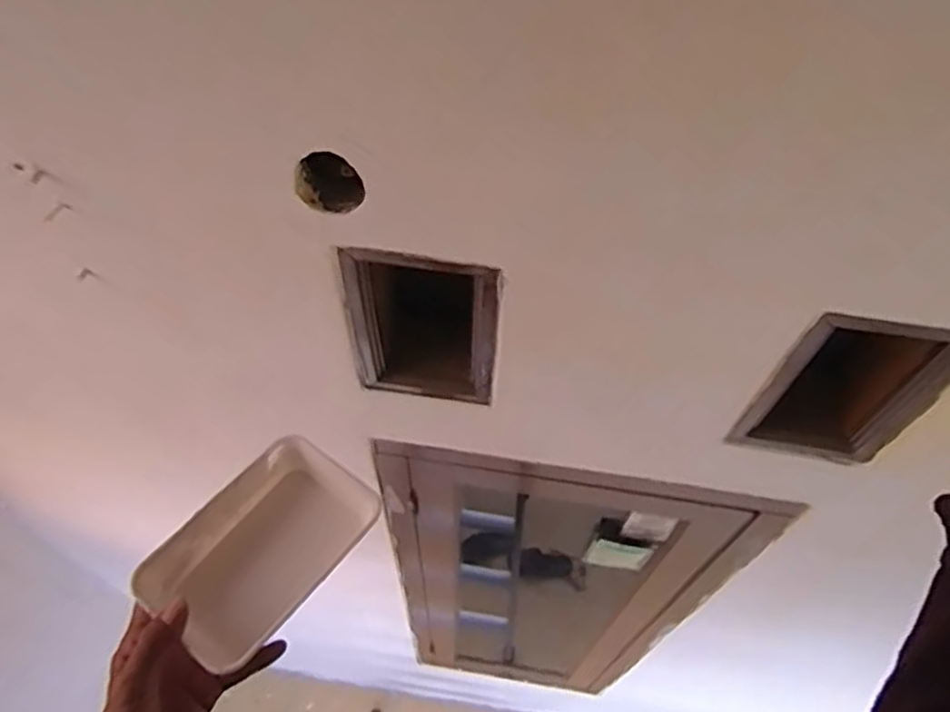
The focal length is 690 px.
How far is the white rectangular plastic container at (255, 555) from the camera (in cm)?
55.3
